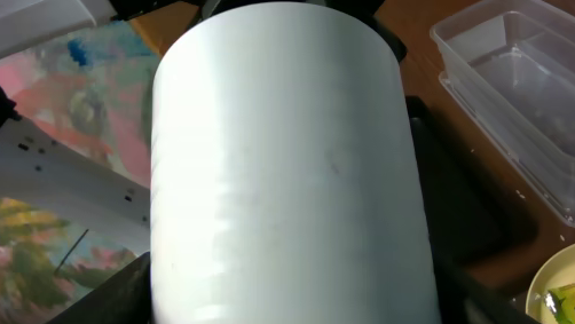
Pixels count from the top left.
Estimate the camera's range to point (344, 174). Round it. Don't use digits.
Eight centimetres.
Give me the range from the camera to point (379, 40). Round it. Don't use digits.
Ten centimetres.
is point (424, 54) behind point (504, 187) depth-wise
Yes.
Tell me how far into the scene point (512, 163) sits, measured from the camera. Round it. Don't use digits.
Forty-six centimetres.
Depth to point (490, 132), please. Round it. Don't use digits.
Fifty centimetres.
